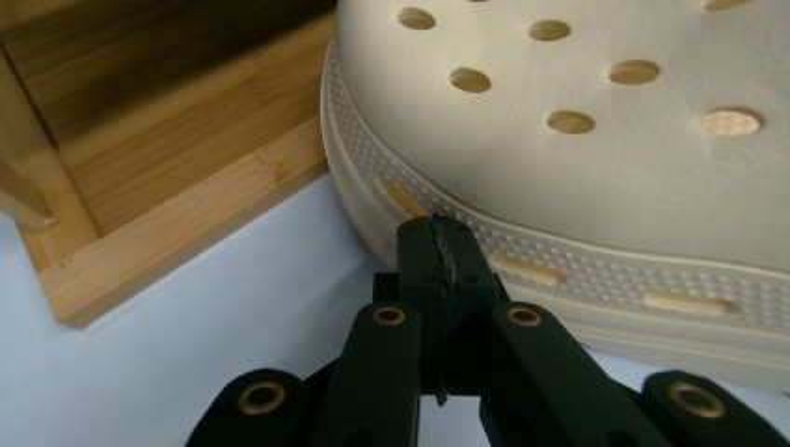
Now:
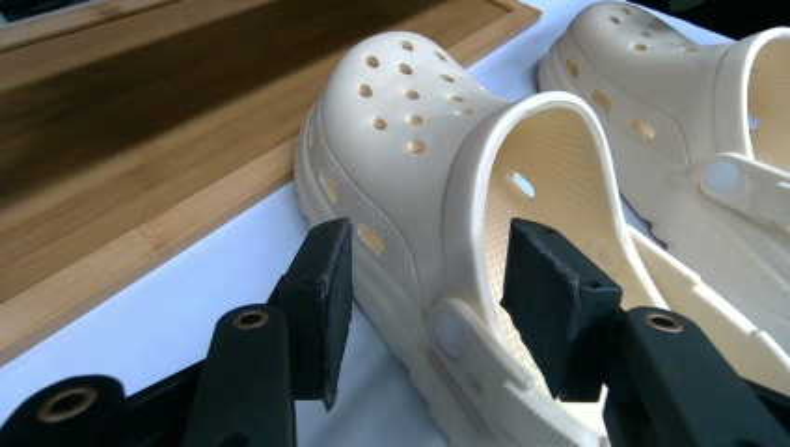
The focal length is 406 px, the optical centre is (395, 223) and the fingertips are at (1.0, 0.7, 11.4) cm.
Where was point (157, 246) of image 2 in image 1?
[278, 177]
